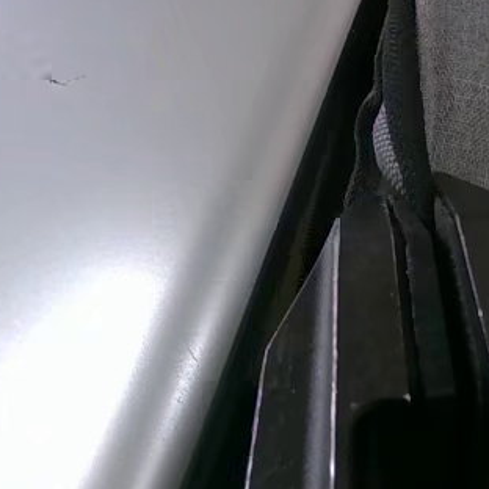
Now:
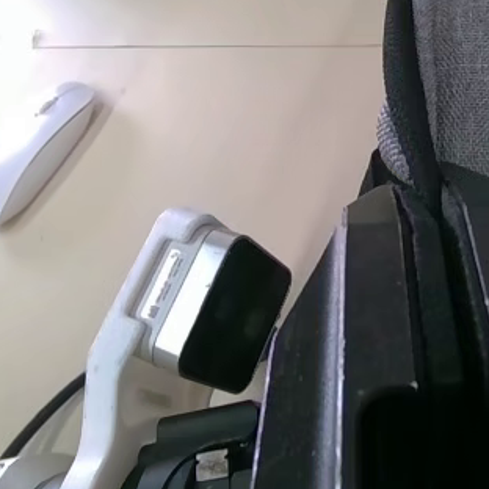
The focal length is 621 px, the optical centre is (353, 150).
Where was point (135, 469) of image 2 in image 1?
out of view
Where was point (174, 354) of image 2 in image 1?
out of view
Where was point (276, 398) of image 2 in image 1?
on the gripper
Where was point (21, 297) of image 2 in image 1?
out of view
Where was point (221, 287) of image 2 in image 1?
out of view
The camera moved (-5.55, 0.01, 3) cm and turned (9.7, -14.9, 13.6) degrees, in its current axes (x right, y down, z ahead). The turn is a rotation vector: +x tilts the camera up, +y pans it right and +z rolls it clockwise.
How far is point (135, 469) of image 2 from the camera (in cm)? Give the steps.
In image 1: out of view, so can't triangulate
Depth ≈ 14.2 cm
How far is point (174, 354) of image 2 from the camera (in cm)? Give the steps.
In image 1: out of view, so can't triangulate
Depth ≈ 15.2 cm
